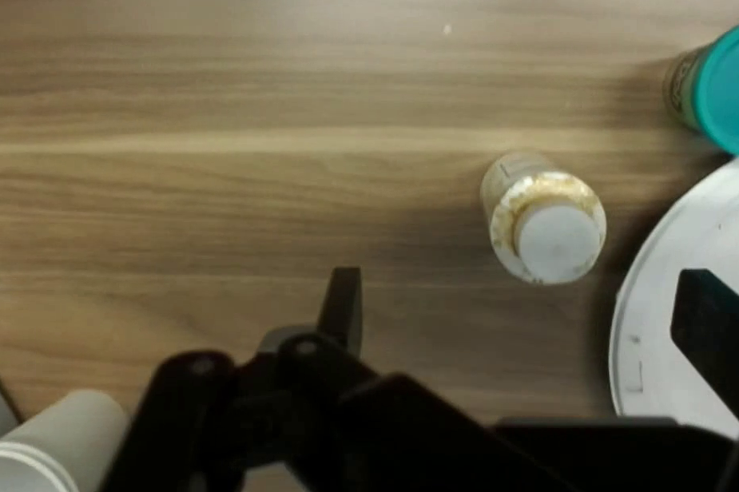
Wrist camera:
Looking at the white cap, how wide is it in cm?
about 3 centimeters

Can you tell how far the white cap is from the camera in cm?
about 19 centimeters

